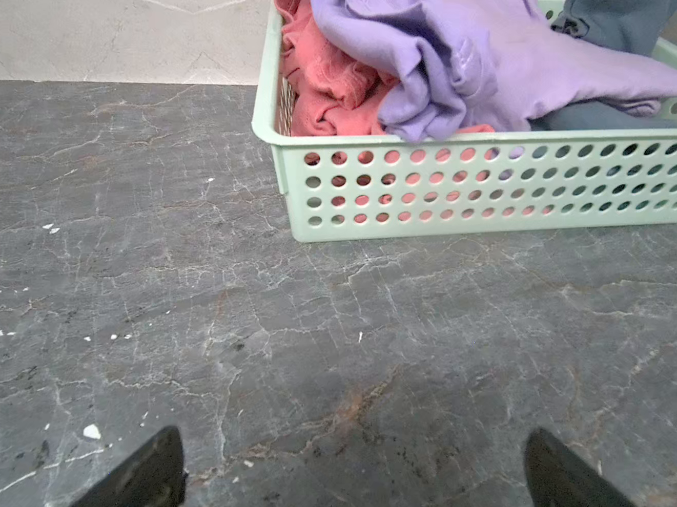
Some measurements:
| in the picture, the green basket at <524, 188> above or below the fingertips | above |
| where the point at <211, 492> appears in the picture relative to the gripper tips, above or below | below |
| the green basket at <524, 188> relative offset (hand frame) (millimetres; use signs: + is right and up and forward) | [110, 19, 150] |
